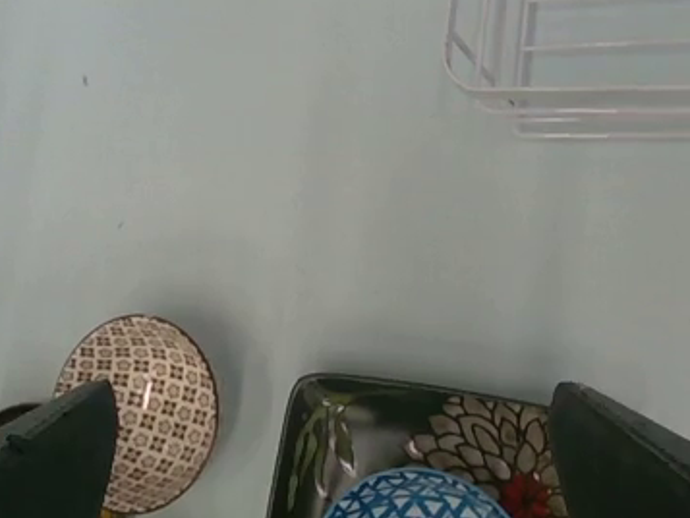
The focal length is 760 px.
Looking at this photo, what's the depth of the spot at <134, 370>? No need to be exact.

Maybe 0.46 metres.

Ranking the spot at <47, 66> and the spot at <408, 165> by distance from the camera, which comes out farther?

The spot at <47, 66>, it's more distant.

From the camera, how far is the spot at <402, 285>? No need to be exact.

Looks like 0.46 metres.

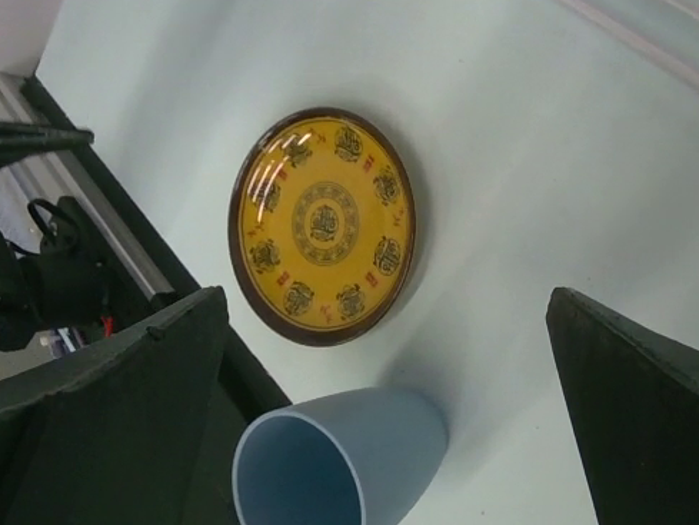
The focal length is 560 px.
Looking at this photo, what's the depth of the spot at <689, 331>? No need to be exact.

Maybe 0.25 metres.

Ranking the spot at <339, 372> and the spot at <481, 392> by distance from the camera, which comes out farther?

The spot at <339, 372>, it's more distant.

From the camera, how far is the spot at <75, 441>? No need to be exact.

Looks like 0.08 metres.

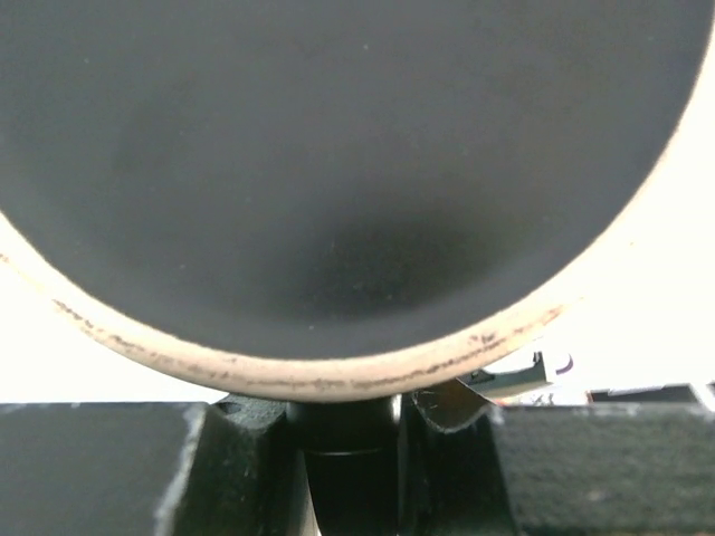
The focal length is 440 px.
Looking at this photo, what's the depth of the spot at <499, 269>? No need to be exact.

Maybe 0.06 metres.

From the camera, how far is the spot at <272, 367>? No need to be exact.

Looks like 0.06 metres.

